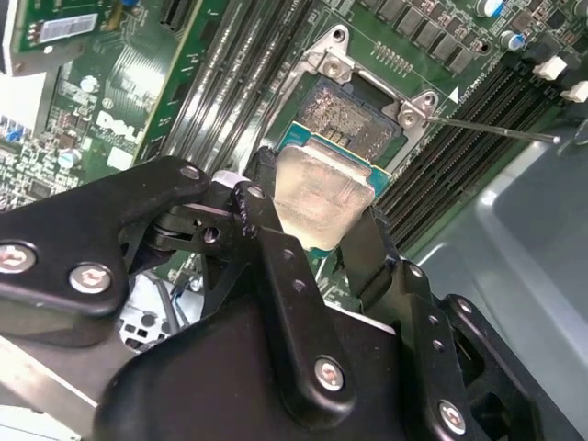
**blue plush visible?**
No.

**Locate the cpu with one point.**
column 322, row 193

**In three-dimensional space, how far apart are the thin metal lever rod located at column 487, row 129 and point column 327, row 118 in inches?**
~3.2 in.

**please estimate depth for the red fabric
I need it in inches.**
No red fabric visible.

